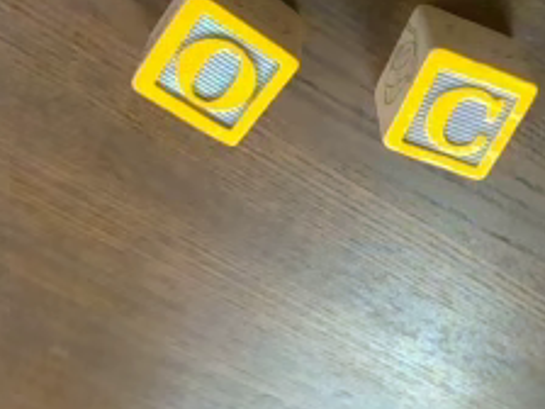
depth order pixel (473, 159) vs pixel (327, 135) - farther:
pixel (327, 135)
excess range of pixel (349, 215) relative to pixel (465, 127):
5.3 cm
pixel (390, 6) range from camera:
21.1 cm
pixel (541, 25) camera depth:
21.2 cm
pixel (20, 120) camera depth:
23.7 cm
